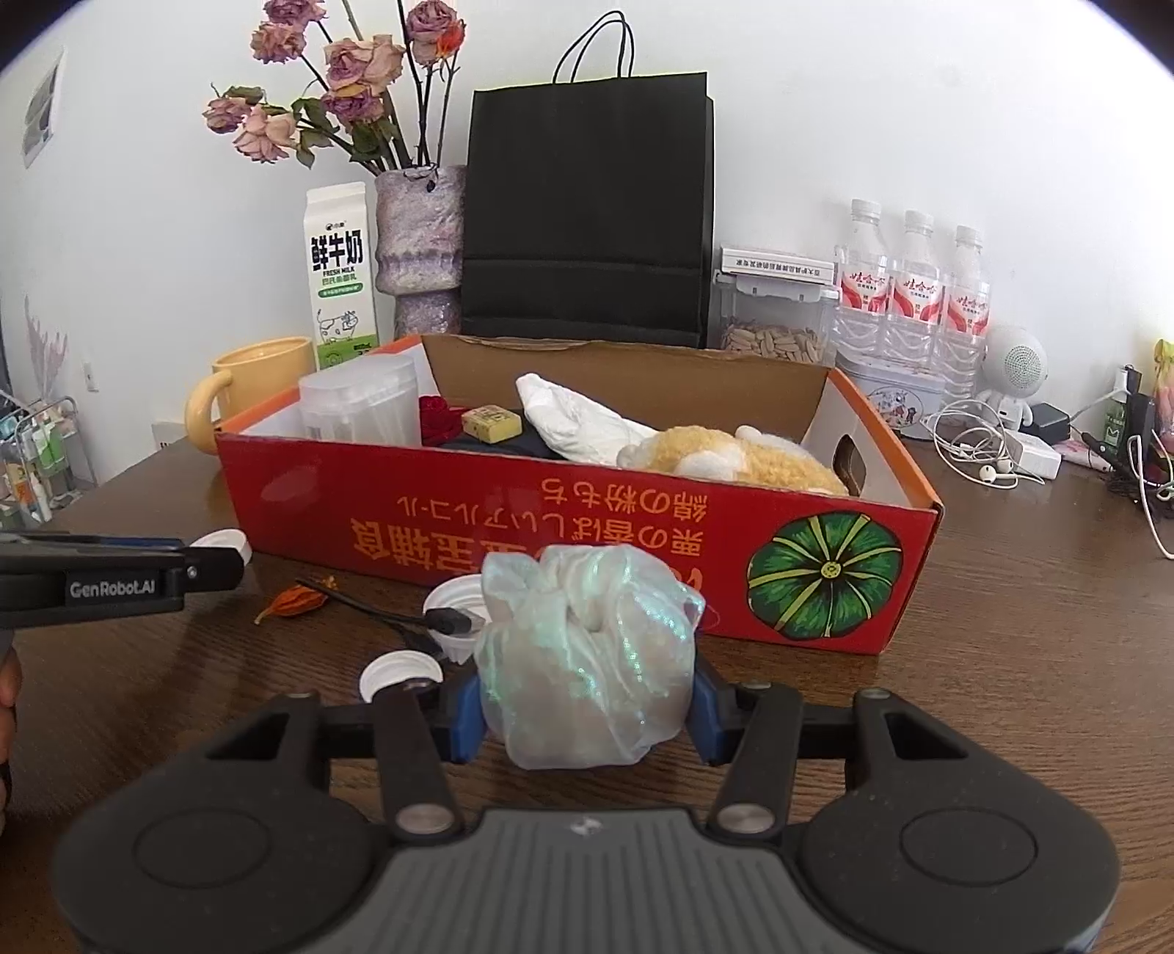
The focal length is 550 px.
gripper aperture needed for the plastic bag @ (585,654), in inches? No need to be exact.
2 inches
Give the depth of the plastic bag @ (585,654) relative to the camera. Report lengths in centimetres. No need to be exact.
11 centimetres
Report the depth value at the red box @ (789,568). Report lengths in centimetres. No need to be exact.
19 centimetres
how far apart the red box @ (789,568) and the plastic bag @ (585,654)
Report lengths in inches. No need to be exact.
4 inches
